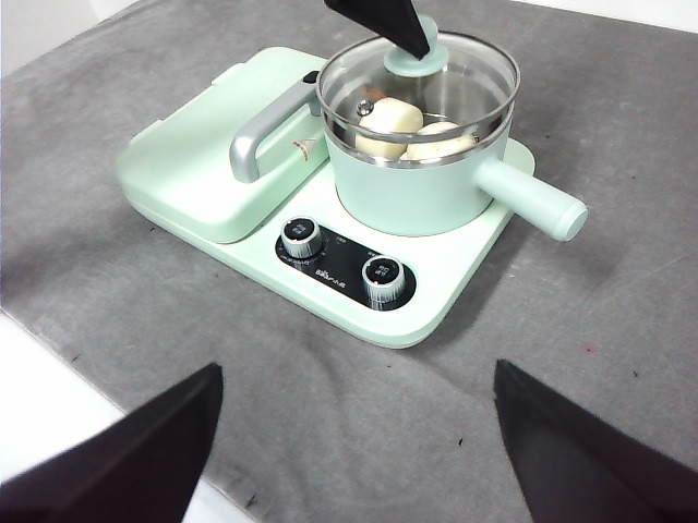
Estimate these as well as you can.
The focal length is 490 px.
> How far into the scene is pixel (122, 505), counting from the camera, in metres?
0.080
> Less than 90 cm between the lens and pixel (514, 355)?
Yep.
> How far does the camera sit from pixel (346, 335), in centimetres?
43.3
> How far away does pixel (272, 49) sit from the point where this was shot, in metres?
0.581
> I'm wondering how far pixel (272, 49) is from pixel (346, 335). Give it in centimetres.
35.9
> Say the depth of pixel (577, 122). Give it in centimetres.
57.6
